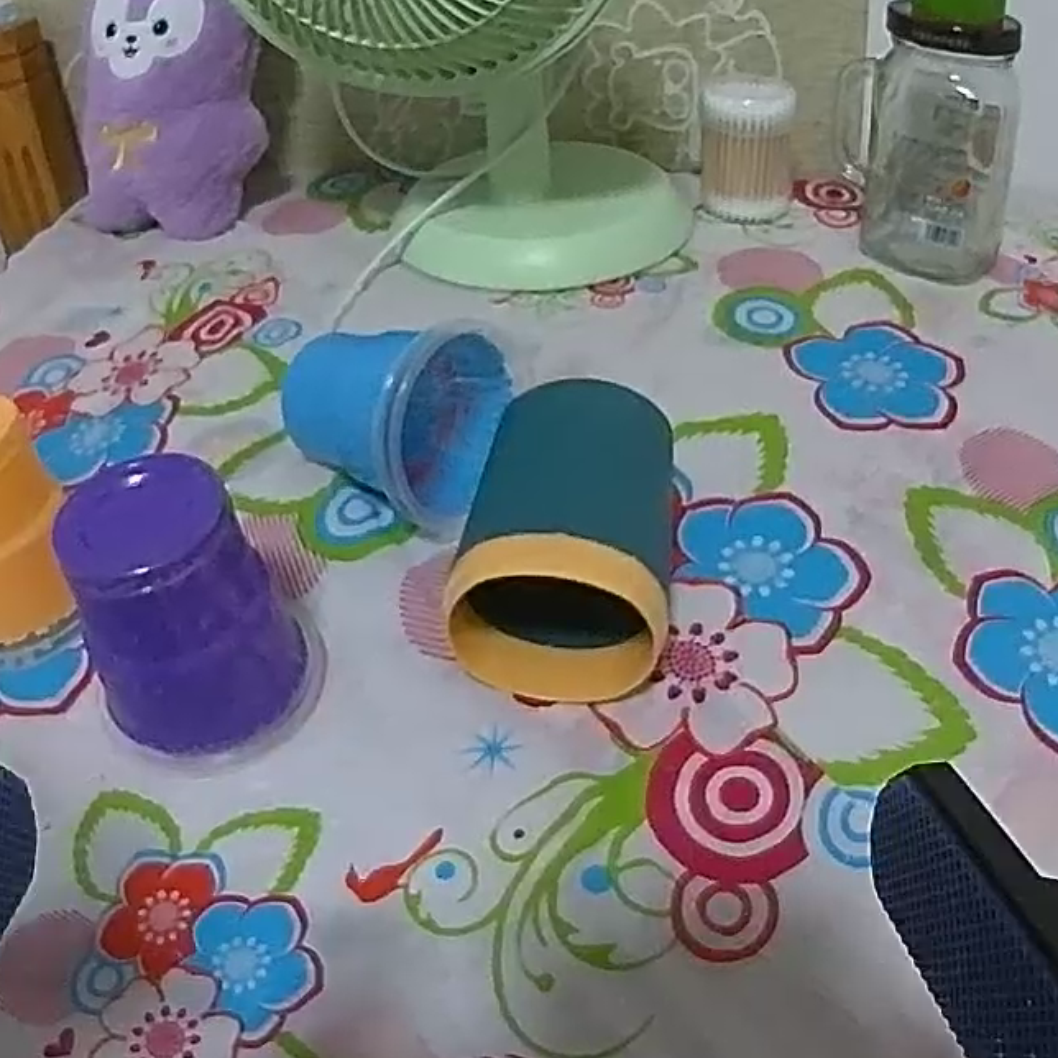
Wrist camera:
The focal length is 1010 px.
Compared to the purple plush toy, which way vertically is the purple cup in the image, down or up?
Down

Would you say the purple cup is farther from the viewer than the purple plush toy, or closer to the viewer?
Closer

